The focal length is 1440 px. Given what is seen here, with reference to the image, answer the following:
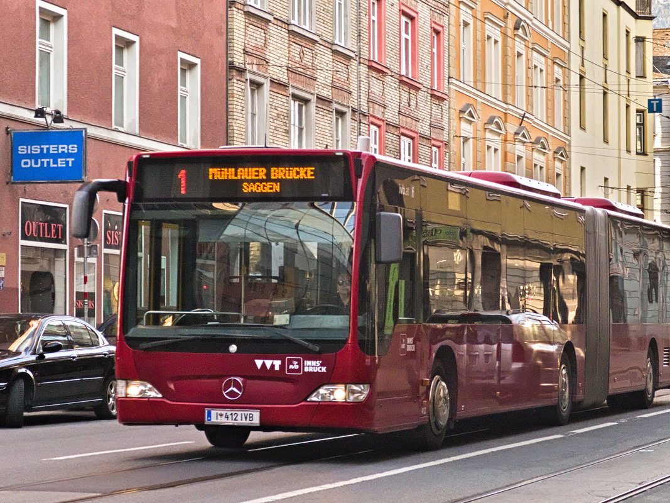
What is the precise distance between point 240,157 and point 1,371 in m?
6.05

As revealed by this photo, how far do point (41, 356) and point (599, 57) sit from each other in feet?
149

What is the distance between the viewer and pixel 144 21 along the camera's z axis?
1125 inches

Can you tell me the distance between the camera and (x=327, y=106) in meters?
35.8

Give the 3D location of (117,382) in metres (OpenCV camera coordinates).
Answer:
(-1.94, 1.17, 12.90)

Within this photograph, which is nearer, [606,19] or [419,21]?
[419,21]

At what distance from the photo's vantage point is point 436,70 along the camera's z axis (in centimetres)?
4313

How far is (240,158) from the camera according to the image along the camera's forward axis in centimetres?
1295

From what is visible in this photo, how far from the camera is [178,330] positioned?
1275 cm

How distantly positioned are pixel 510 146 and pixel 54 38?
25796 mm

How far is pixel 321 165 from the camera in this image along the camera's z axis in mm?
12783

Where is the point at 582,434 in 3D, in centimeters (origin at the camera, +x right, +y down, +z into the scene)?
(291, 215, 1696)

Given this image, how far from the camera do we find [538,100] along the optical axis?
53.1 metres

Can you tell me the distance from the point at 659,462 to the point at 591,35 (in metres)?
48.4

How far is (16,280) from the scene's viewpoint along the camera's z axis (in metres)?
24.9

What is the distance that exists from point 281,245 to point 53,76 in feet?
46.9

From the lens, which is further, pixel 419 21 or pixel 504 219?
pixel 419 21

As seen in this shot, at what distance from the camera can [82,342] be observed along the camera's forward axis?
19.8 m

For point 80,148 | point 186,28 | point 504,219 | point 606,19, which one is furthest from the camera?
point 606,19

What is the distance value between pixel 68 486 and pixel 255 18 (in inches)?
882

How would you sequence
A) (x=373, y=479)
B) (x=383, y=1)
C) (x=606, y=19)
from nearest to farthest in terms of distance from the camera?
(x=373, y=479), (x=383, y=1), (x=606, y=19)

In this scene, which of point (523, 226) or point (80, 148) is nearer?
point (523, 226)

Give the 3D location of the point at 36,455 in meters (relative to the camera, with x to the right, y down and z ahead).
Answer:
(-2.82, 1.92, 13.64)
